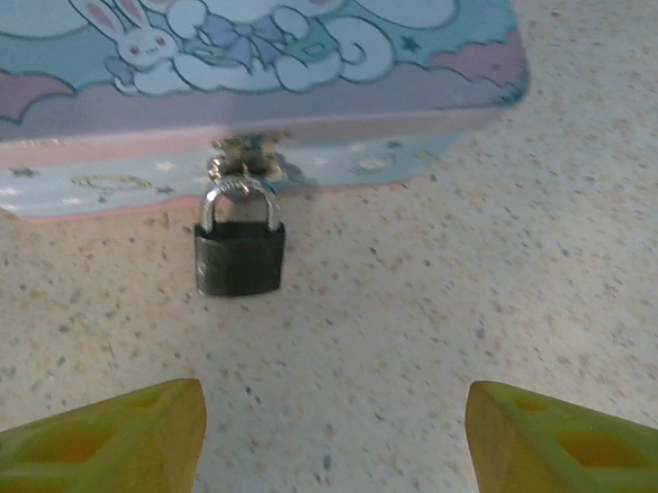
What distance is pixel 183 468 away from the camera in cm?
8.2

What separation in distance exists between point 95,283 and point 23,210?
0.035 m

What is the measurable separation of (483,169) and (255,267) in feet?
0.401

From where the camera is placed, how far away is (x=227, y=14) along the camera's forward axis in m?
0.114

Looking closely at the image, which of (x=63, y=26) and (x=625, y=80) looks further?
(x=625, y=80)

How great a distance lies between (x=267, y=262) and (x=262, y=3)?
8.3 centimetres

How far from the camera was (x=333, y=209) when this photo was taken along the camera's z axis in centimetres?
18.9

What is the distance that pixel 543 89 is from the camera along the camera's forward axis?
0.230 meters

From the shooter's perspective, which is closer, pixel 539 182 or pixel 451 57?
pixel 451 57

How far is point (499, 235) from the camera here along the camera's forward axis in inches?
8.10

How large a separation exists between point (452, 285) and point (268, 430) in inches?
3.88

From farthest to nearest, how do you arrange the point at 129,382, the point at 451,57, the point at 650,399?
the point at 650,399, the point at 129,382, the point at 451,57

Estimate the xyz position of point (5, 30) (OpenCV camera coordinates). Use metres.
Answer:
(-0.075, -0.050, 0.100)

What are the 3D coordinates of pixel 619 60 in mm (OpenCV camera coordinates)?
(165, -106, 246)

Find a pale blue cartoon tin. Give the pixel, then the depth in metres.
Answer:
(250,65), 0.113 metres

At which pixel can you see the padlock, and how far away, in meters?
[239, 250], 0.152 meters

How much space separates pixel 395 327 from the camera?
0.185 metres

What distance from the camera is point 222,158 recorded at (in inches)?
5.15

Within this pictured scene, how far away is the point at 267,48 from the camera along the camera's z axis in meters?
0.115
